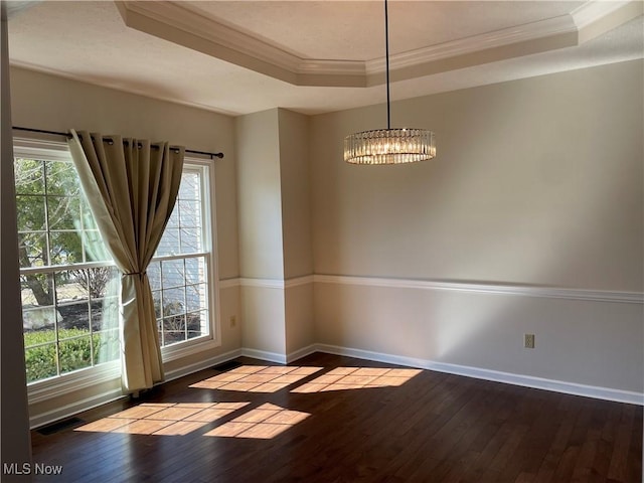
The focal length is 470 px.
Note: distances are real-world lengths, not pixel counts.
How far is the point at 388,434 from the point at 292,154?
2.80 meters

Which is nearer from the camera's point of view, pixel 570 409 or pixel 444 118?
pixel 570 409

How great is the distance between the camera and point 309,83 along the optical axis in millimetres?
3877

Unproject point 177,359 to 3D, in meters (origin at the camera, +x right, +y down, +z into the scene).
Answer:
(-1.33, 1.09, 4.31)

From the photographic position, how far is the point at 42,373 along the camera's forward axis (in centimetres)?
337

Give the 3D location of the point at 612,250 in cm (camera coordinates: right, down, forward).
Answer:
(215, 6, 346)

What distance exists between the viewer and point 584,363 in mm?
3586

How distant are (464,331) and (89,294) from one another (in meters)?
3.14

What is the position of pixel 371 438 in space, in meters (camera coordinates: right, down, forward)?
(0.32, 1.28, 3.04)

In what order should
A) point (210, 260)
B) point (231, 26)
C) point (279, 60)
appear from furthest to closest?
point (210, 260) → point (279, 60) → point (231, 26)

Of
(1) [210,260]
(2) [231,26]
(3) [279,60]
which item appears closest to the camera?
(2) [231,26]

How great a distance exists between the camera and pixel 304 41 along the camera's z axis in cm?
336

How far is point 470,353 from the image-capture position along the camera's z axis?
4.10 m

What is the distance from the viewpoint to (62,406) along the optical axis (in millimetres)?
3463

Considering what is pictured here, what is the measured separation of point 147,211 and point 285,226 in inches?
52.6

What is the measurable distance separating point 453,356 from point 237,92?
2993 mm

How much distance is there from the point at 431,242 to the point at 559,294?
114cm

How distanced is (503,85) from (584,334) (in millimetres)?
2090

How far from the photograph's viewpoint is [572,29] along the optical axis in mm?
3109

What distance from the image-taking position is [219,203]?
15.4ft

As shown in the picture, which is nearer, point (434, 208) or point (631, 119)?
point (631, 119)

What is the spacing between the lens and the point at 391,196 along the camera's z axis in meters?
4.47
